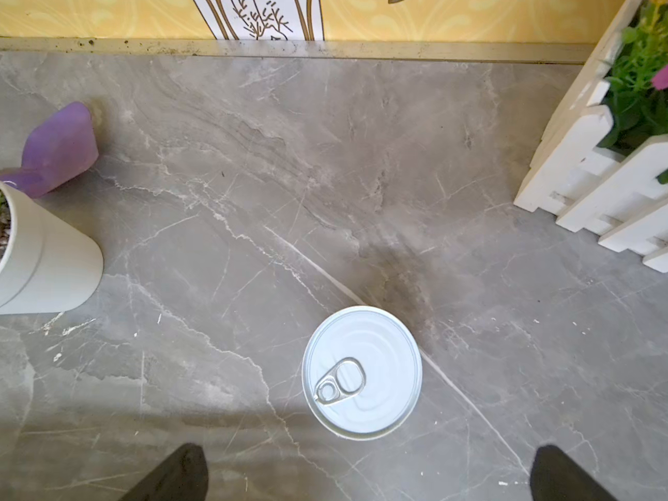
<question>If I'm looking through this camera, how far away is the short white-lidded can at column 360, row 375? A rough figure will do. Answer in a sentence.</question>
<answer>The distance between the lens and the short white-lidded can at column 360, row 375 is 0.22 metres.</answer>
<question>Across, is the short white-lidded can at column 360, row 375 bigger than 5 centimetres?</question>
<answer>yes</answer>
